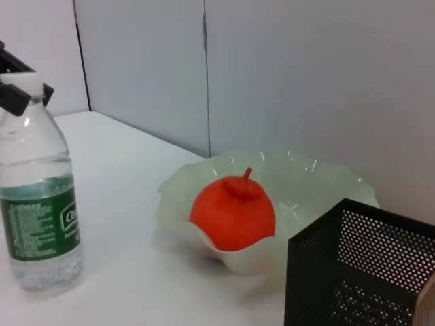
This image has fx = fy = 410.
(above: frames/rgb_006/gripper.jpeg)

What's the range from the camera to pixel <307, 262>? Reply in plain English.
From where the picture was taken, pixel <307, 262> is about 230mm away.
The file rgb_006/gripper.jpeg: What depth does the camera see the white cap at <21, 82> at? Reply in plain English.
From the lens, the white cap at <21, 82> is about 307mm away.
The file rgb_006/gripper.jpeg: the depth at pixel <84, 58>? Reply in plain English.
Pixel <84, 58> is at a depth of 882mm.
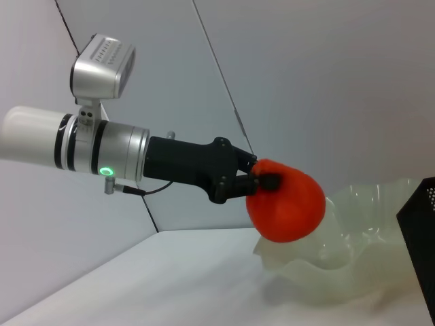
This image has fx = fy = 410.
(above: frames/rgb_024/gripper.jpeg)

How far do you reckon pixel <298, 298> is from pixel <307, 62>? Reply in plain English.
A straight line from pixel <298, 298> to pixel <307, 62> would be 306mm long.
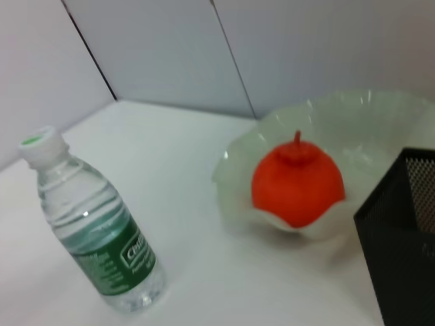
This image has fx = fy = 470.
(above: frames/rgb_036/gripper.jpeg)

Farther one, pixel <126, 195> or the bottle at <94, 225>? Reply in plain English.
Measured from the camera, the farther of pixel <126, 195> and the bottle at <94, 225> is pixel <126, 195>.
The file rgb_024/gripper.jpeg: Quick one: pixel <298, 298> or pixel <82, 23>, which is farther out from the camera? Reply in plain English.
Comparing pixel <298, 298> and pixel <82, 23>, the more distant object is pixel <82, 23>.
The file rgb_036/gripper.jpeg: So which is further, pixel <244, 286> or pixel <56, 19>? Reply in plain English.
Of the two, pixel <244, 286> and pixel <56, 19>, the farther is pixel <56, 19>.
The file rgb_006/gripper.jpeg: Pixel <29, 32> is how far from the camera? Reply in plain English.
From the lens, pixel <29, 32> is about 801mm away.
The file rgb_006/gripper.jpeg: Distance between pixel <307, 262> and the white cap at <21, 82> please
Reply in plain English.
The estimated distance from the white cap at <21, 82> to pixel <307, 262> is 240mm.
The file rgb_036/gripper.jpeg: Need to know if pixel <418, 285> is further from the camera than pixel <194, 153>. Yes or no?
No.
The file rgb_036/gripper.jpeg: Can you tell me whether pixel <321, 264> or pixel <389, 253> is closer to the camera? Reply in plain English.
Of pixel <321, 264> and pixel <389, 253>, the shallower in depth is pixel <389, 253>.
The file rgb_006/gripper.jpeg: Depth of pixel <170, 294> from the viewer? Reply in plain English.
The camera is separated from pixel <170, 294> by 358mm.
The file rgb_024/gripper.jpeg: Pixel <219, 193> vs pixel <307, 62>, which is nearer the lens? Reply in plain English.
Looking at pixel <219, 193> and pixel <307, 62>, what sits nearer the lens is pixel <219, 193>.
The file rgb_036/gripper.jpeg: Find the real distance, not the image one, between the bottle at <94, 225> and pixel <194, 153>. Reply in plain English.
The actual distance between the bottle at <94, 225> and pixel <194, 153> is close to 283mm.
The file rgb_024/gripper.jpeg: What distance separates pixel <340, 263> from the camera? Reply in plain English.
The range from the camera to pixel <340, 263> is 494mm.
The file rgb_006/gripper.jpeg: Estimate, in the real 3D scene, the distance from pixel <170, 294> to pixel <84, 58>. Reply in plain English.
Going straight from pixel <170, 294> to pixel <84, 58> covers 672mm.
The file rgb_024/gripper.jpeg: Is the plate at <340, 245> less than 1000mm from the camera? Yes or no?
Yes.
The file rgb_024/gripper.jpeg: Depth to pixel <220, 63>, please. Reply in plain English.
From where the picture was taken, pixel <220, 63> is about 664mm away.
